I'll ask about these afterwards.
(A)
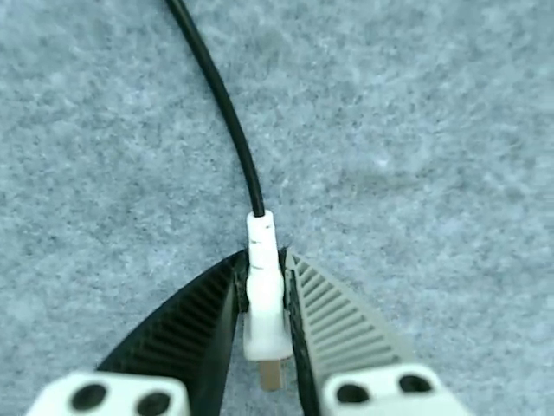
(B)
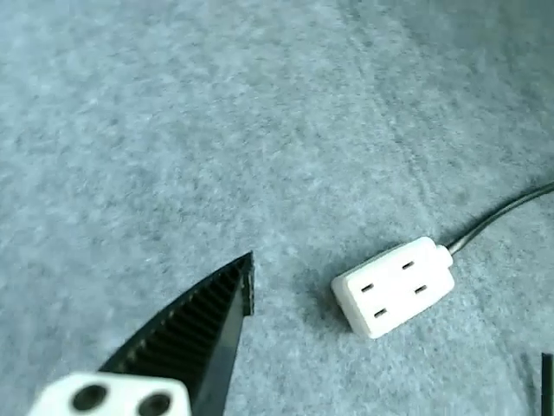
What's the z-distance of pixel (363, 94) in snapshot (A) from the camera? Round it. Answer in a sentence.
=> The distance from the camera to pixel (363, 94) in snapshot (A) is 9 centimetres.
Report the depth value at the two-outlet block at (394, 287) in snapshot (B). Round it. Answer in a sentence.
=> Measured from the camera, the two-outlet block at (394, 287) in snapshot (B) is 17 centimetres away.
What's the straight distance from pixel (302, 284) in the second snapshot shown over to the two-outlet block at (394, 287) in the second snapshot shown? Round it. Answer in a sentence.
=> Pixel (302, 284) in the second snapshot shown and the two-outlet block at (394, 287) in the second snapshot shown sit about 4 centimetres from each other.
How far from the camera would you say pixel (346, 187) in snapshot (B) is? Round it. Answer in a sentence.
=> Pixel (346, 187) in snapshot (B) has a depth from the camera of 20 centimetres.
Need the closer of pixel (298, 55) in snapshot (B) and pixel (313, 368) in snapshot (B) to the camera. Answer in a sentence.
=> Looking at pixel (298, 55) in snapshot (B) and pixel (313, 368) in snapshot (B), the camera sits closer to pixel (313, 368) in snapshot (B).
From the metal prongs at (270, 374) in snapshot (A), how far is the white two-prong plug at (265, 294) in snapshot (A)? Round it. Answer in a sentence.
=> The Euclidean distance from the metal prongs at (270, 374) in snapshot (A) to the white two-prong plug at (265, 294) in snapshot (A) measures 3 centimetres.
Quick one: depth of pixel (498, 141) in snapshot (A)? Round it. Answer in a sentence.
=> The camera is separated from pixel (498, 141) in snapshot (A) by 10 centimetres.
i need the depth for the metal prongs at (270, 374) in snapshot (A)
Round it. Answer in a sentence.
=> The metal prongs at (270, 374) in snapshot (A) is at a depth of 12 centimetres.
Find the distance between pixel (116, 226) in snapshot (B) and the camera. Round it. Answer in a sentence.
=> Judging by eye, pixel (116, 226) in snapshot (B) is 18 centimetres from the camera.
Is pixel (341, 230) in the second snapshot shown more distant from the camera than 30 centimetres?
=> no
